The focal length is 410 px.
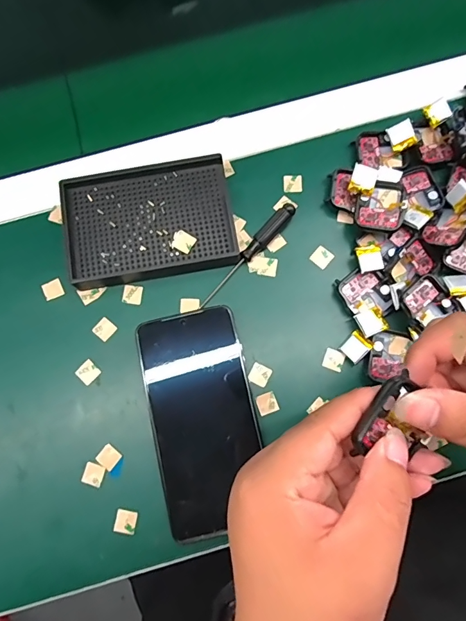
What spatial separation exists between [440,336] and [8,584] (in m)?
0.346

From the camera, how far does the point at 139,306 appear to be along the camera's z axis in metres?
0.342

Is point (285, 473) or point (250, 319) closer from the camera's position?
point (285, 473)

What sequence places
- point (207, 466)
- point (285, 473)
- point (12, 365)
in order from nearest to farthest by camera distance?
1. point (285, 473)
2. point (207, 466)
3. point (12, 365)

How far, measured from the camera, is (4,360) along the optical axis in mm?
338

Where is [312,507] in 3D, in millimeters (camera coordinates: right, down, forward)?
(35, 87, 182)

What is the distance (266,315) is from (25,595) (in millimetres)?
274

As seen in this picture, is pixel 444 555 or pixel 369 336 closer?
pixel 444 555

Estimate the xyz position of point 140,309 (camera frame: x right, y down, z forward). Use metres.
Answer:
(-0.076, -0.001, 0.342)

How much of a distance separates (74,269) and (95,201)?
6.2 centimetres

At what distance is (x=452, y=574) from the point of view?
238 mm

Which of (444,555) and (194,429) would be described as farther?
(194,429)

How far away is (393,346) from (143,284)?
208mm

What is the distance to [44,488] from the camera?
0.320m

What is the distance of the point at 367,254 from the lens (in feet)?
1.075

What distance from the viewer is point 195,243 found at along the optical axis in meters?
0.337

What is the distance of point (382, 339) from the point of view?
12.81 inches

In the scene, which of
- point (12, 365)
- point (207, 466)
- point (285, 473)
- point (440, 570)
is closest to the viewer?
point (285, 473)

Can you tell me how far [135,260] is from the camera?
13.19 inches

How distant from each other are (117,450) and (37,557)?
0.097 metres

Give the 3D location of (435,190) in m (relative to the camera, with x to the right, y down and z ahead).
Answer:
(0.166, -0.099, 0.340)

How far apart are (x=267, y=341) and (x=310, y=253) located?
0.272ft

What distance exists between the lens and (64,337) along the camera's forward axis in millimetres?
339
